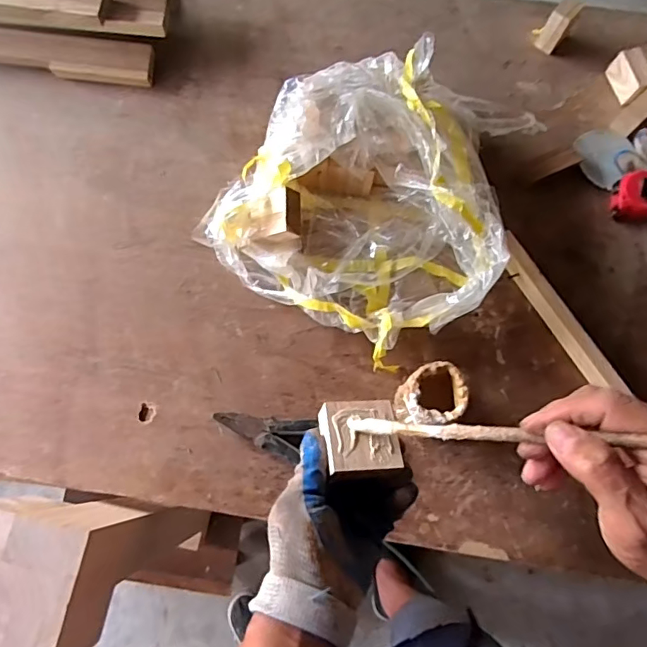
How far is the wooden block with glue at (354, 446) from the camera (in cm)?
43.6
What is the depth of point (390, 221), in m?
0.56
